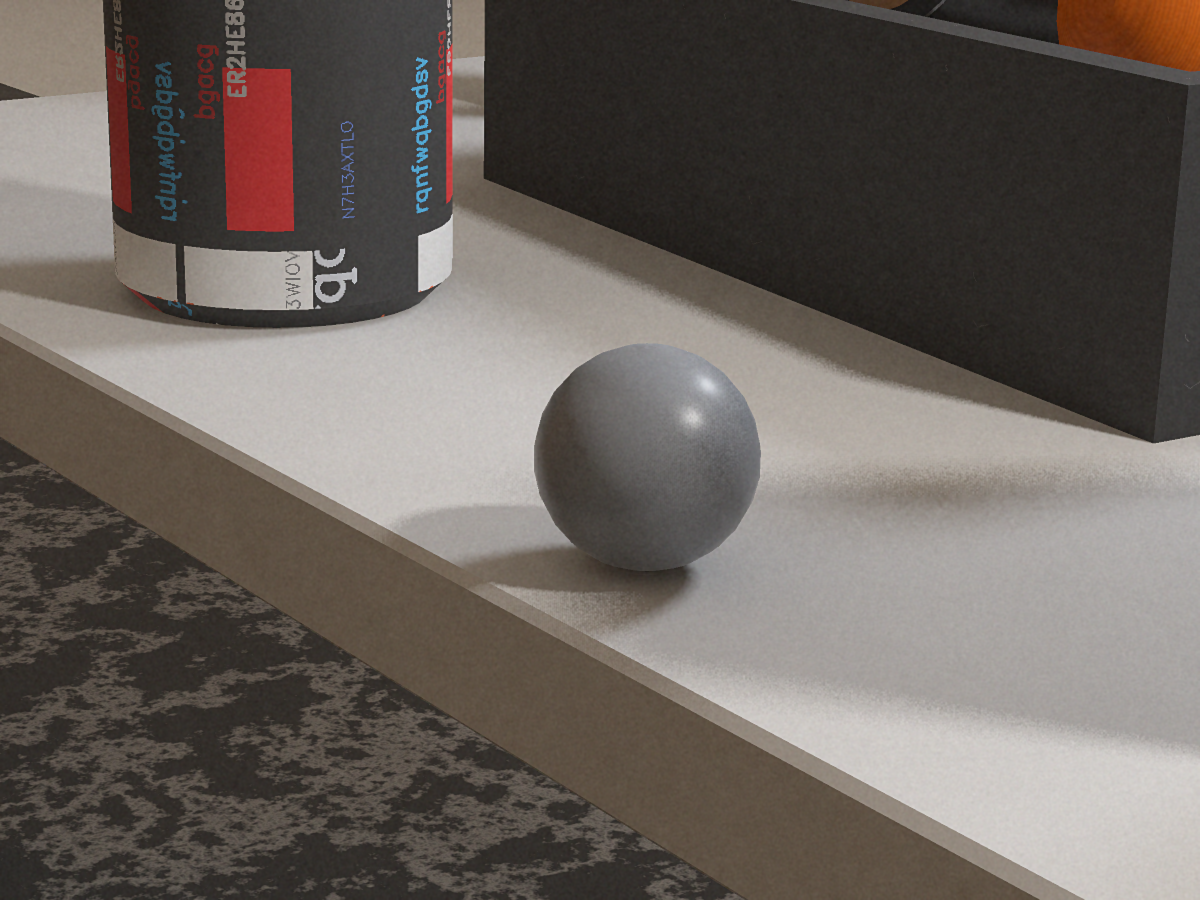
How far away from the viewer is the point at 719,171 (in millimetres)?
619

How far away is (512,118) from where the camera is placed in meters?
0.71

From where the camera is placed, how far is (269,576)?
1.541 feet

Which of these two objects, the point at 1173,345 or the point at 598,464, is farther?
the point at 1173,345

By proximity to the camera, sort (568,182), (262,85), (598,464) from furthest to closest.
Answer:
(568,182) → (262,85) → (598,464)

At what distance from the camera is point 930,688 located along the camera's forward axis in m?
0.37

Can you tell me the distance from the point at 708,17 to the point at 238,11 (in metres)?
0.14

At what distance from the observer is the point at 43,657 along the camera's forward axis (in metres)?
2.28

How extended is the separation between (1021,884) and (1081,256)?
219mm

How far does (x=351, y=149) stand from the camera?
55.0 cm

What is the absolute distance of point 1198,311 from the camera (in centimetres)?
48.7

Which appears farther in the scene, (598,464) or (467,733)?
(467,733)

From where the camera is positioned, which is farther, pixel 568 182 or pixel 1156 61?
pixel 568 182

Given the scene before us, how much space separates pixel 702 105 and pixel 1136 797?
0.32 m

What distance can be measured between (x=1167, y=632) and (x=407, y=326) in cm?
23.2

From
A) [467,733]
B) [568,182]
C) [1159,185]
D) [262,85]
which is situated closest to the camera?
[1159,185]

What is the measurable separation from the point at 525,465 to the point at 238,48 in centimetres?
13.5

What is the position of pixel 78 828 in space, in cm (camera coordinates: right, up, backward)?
(-43.2, -31.3, -194.8)

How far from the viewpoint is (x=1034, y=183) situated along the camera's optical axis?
1.680 ft

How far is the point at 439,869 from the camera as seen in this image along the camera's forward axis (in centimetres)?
189.4

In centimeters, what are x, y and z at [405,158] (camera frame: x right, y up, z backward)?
(-4.6, 6.9, -56.1)

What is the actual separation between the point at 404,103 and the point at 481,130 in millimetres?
259

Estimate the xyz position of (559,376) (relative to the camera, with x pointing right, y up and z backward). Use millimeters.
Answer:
(-9, 17, -530)
